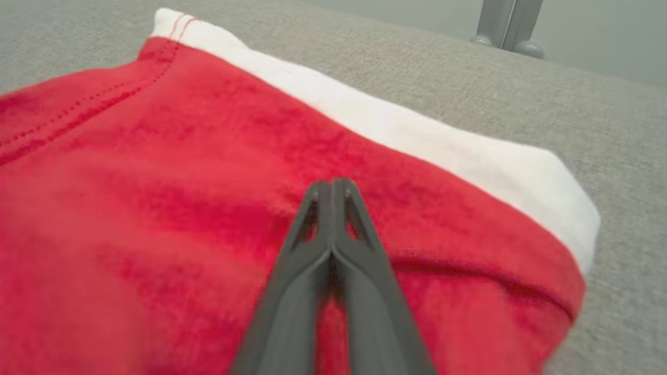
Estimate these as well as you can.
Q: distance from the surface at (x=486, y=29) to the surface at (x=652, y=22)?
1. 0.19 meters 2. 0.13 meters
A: 1. 0.19 meters
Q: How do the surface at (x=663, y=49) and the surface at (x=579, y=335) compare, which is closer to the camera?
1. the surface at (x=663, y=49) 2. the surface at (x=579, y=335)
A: 2. the surface at (x=579, y=335)
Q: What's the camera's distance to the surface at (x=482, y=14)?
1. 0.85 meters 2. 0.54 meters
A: 2. 0.54 meters
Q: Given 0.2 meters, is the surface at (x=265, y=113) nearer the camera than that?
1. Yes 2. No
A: 1. Yes
